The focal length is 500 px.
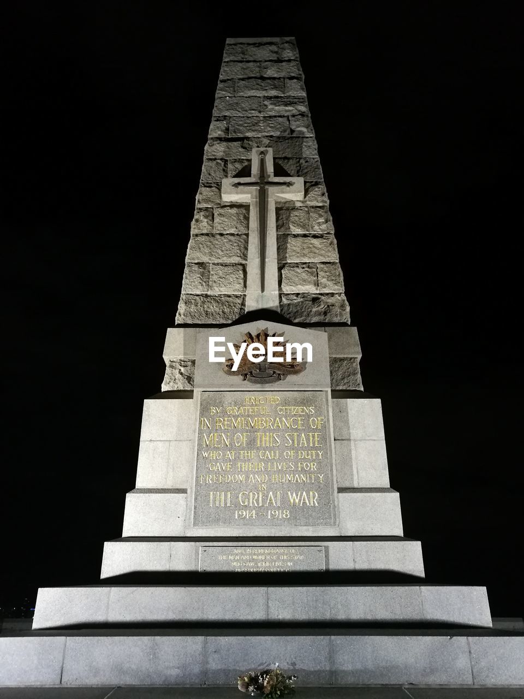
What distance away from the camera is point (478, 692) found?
449 cm

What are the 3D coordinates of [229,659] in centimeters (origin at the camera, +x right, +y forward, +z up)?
(-31, 476, -293)

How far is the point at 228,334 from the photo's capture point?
7.66 meters

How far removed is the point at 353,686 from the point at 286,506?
2221mm

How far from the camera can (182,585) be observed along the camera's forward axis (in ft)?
18.9

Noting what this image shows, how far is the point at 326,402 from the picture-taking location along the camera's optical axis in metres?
7.12

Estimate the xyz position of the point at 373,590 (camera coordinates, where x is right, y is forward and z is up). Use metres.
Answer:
(1.24, 5.60, -2.67)

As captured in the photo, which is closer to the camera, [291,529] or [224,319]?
[291,529]

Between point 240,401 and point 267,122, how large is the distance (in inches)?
240

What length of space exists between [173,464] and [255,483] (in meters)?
1.23

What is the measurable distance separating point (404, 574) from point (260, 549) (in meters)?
1.76

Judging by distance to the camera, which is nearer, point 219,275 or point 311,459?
point 311,459

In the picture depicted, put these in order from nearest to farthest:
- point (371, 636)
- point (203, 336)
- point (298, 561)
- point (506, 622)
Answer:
point (371, 636), point (298, 561), point (203, 336), point (506, 622)

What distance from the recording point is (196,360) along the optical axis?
7.51 metres

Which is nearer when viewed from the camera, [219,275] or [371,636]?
[371,636]

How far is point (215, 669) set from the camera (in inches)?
186

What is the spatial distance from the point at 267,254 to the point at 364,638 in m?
6.05

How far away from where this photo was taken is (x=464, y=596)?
560 cm

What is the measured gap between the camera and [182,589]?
5.60 metres

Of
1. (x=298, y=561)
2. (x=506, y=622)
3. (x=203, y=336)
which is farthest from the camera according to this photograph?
(x=506, y=622)

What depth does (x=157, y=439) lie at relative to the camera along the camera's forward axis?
23.7 ft

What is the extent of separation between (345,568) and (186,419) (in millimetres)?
2927

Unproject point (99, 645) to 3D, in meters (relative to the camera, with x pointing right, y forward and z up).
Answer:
(-1.56, 4.84, -2.83)
